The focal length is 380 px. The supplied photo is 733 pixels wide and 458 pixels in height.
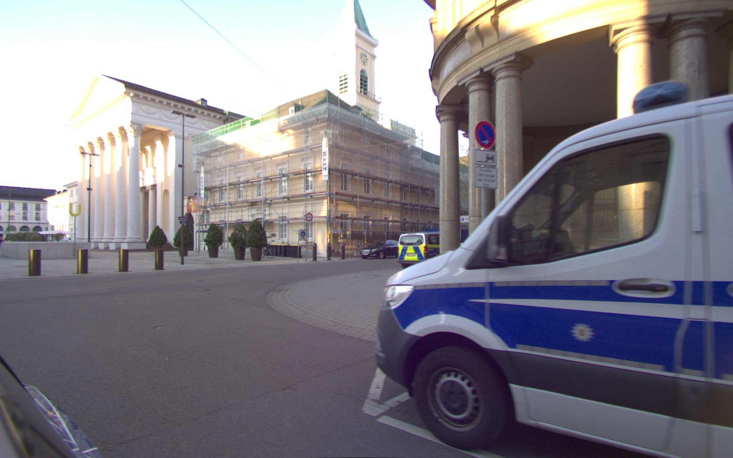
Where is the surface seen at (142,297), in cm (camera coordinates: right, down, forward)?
(-593, 184, 1035)

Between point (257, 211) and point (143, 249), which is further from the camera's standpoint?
point (143, 249)

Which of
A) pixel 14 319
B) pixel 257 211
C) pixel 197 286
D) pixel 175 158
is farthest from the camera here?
pixel 175 158

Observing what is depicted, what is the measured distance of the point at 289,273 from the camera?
59.3 ft

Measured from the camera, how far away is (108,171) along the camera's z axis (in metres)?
50.5

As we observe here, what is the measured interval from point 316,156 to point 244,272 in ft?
56.5

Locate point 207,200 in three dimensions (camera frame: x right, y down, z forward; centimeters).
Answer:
(-1855, -320, 4615)

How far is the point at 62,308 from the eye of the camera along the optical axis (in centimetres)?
844

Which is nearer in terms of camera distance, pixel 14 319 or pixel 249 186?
pixel 14 319

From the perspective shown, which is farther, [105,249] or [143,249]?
[105,249]

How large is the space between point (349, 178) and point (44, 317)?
1130 inches

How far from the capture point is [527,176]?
2.58 m

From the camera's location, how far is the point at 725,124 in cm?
201

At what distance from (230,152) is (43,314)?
36.5m

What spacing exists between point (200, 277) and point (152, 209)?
149 feet

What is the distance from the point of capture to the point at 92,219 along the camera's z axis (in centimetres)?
5533

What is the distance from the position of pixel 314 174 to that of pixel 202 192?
17445mm

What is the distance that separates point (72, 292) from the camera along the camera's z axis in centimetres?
1087

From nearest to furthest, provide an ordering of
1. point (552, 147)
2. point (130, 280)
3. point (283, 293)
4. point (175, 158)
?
point (552, 147), point (283, 293), point (130, 280), point (175, 158)

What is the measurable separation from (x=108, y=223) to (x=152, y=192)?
714 centimetres

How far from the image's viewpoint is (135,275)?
1628 centimetres

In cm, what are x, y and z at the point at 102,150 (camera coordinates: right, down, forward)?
(-3611, -1049, 5329)

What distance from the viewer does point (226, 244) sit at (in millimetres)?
34655
